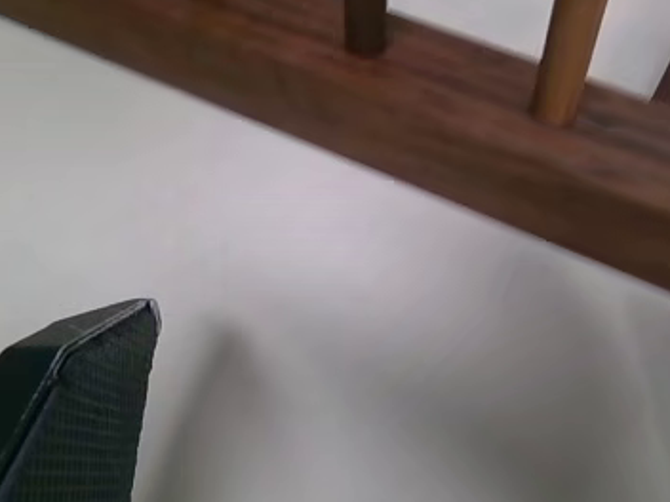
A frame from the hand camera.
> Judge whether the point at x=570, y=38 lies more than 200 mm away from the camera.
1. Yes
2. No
2
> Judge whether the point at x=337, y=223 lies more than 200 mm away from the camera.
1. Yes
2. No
2
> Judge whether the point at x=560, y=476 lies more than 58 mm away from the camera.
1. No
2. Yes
2
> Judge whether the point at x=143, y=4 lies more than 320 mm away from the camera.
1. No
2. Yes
1
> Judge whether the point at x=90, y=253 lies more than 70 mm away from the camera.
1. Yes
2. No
1
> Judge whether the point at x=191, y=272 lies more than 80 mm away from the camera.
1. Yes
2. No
1
